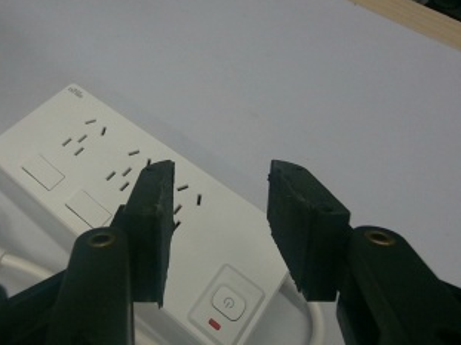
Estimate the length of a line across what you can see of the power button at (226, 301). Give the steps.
Physical size ≈ 1.9 cm
Edges: (215, 291), (242, 315)
Apparent size = √((242 − 215)² + (315 − 291)²) = 36 px
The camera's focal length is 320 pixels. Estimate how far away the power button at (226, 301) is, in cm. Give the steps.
Depth = focal length × physical size ÷ apparent size = 320 × 1.9 ÷ 36 = 16.9 cm
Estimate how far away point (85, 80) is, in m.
0.29
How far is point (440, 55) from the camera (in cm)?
33.2
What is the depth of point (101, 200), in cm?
20.8
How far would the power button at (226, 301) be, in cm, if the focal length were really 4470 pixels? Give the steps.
Depth = focal length × physical size ÷ apparent size = 4470 × 1.9 ÷ 36 = 235.9 cm
